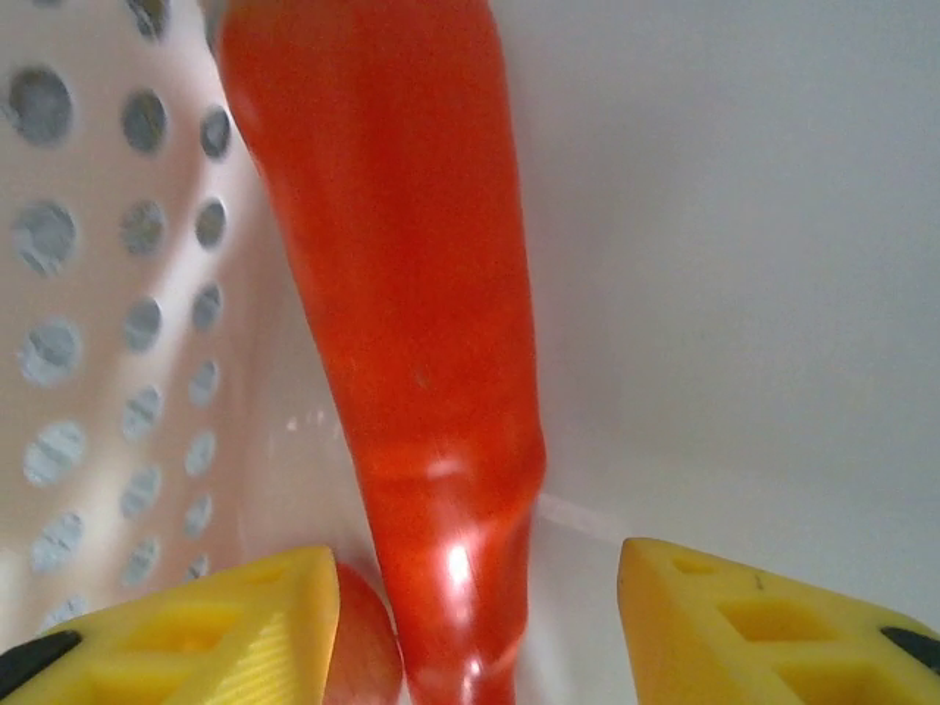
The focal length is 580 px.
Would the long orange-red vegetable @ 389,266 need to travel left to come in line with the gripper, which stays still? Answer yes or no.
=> No.
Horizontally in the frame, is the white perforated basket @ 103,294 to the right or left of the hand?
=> Left.
